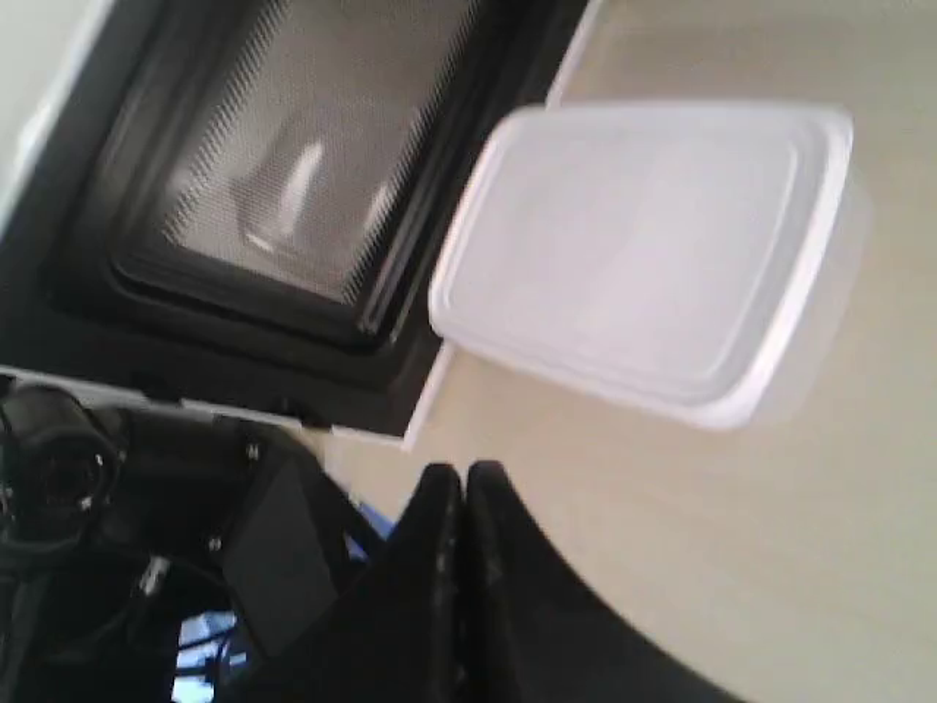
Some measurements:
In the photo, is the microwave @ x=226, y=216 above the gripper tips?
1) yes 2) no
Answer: 1) yes
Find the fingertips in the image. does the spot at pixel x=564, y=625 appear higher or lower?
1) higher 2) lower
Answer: 2) lower
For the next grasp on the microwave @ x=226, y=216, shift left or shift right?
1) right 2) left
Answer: 2) left
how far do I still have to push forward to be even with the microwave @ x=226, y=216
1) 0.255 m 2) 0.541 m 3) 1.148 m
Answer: 1) 0.255 m
